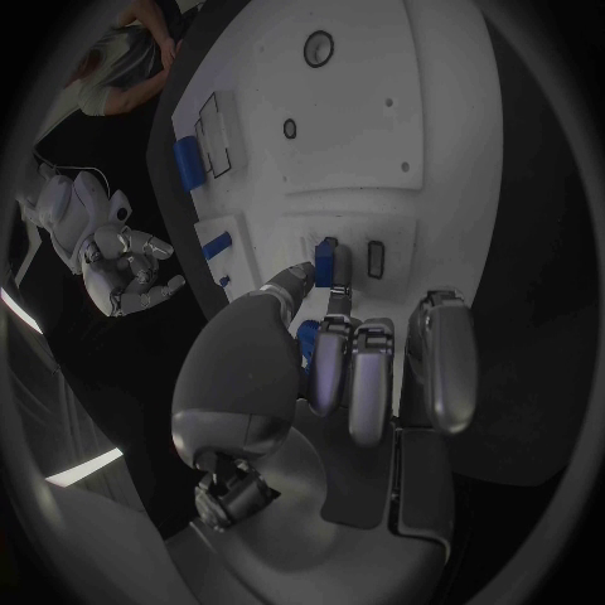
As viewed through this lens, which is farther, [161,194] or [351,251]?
[161,194]

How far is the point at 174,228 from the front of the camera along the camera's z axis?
0.400 m

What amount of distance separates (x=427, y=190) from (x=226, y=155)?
6.70 inches

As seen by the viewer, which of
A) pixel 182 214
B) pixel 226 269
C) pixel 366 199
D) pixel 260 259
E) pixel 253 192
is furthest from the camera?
pixel 182 214

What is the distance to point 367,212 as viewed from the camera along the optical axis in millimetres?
109

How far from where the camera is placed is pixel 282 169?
122 millimetres

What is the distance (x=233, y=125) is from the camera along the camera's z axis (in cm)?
12.2

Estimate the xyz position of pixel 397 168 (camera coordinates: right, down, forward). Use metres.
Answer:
(0.053, -0.062, 0.078)

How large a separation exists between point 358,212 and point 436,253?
0.196ft

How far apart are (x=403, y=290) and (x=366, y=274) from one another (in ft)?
0.101

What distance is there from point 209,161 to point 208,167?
0.033 feet

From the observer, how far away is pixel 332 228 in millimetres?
124

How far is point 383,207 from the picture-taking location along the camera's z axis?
0.101 m

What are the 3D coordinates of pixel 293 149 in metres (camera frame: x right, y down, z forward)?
(-0.009, -0.093, 0.108)

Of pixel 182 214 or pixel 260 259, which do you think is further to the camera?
pixel 182 214

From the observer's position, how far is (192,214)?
0.287 m

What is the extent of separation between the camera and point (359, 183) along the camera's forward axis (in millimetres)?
96

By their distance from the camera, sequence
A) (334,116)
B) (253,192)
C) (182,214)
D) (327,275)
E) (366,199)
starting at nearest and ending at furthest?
(334,116) < (366,199) < (327,275) < (253,192) < (182,214)

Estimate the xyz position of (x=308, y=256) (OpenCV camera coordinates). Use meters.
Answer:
(0.002, -0.034, 0.153)

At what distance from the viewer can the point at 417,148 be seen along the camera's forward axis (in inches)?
2.59

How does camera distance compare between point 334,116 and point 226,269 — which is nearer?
point 334,116

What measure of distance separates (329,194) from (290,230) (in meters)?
0.045

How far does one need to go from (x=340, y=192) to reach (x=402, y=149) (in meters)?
0.051
